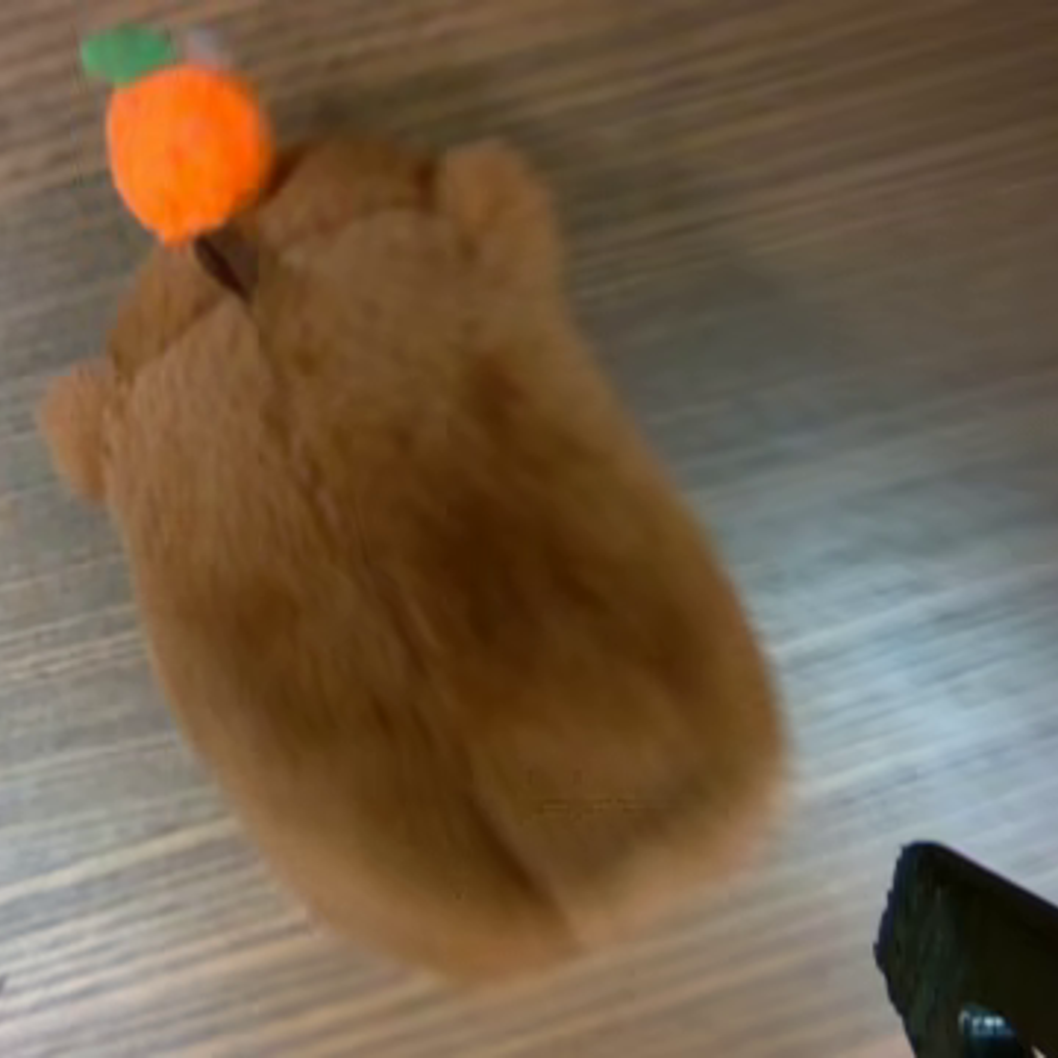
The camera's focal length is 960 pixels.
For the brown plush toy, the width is 7 centimetres.
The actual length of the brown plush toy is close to 10 centimetres.
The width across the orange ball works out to 2 centimetres.
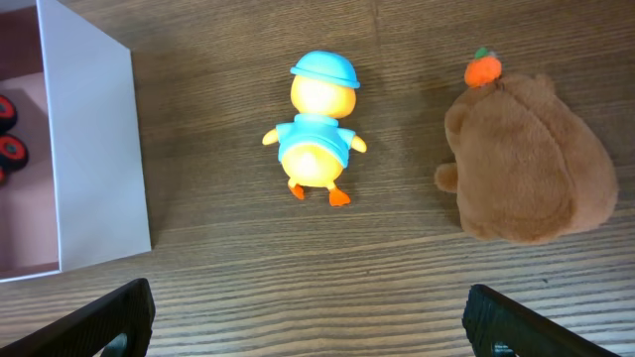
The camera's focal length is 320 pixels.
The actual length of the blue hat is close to 4 centimetres.
